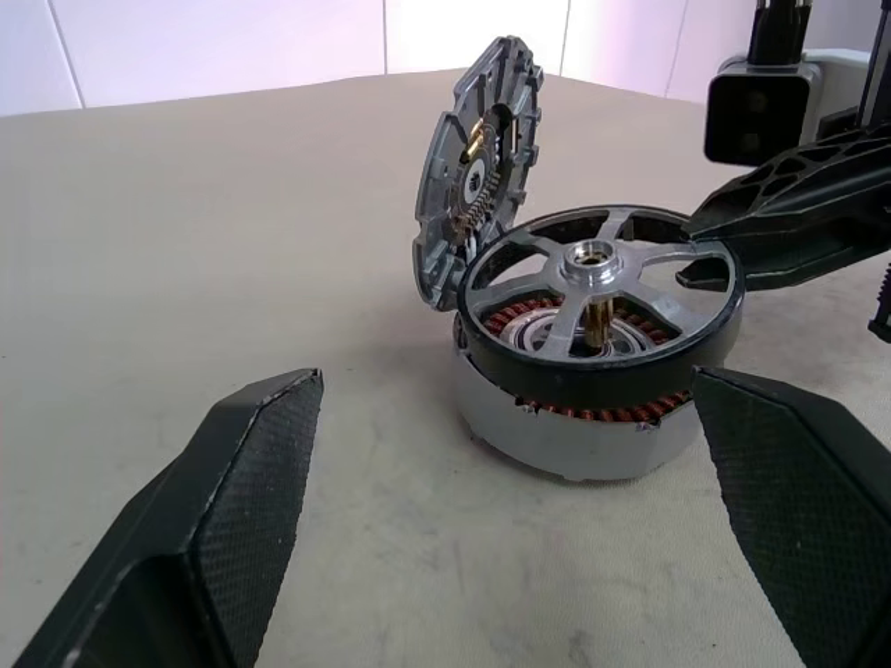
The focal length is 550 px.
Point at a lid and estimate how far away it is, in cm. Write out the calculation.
Position in the image: (483, 152)
Endpoints: (436, 307), (517, 38)
Apparent span = √((517 − 436)² + (307 − 38)²) = 281 px
True span ≈ 7.7 cm
Distance from the camera = focal length × true span ÷ apparent span = 550 × 7.7 ÷ 281 = 15.1 cm
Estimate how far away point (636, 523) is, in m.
0.146
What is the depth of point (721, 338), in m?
0.143
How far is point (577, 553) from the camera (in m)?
0.139
